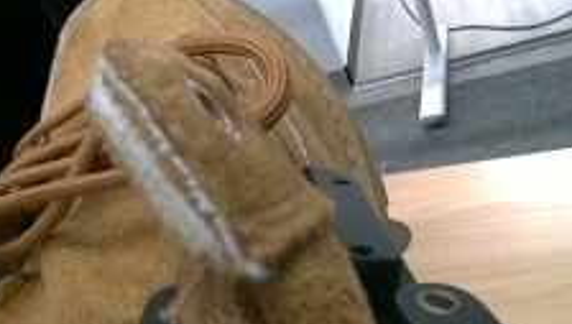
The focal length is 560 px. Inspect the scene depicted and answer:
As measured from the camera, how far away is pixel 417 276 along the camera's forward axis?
0.449 metres

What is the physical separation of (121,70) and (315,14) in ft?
5.726

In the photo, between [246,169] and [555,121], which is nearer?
[246,169]

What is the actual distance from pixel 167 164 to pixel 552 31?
185.5 cm

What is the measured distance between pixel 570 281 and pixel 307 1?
145.3cm

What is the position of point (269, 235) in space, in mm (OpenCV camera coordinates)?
(-2, 8, 61)

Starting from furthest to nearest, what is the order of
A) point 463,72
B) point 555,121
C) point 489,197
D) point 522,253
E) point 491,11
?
point 491,11, point 463,72, point 555,121, point 489,197, point 522,253

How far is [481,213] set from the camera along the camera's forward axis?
475 mm

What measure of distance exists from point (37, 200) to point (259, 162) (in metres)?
0.114

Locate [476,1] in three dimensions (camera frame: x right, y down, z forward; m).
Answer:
(0.647, -0.551, 1.988)

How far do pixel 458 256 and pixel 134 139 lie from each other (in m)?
0.420

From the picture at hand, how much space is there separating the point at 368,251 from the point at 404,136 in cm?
155.0

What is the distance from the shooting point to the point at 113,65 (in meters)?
0.071

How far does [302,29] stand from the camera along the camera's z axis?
1.795 m

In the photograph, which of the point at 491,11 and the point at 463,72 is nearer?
the point at 463,72

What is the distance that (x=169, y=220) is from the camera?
6.4 cm

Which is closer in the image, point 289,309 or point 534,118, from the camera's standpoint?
point 289,309

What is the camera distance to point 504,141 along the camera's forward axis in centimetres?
143.7

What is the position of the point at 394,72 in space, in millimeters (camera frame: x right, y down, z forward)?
(347, -289, 1854)

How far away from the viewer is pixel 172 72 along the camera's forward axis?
72 millimetres

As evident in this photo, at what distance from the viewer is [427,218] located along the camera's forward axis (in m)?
0.493

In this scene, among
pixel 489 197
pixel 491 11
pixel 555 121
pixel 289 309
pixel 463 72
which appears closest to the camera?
pixel 289 309

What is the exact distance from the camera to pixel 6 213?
0.520 ft
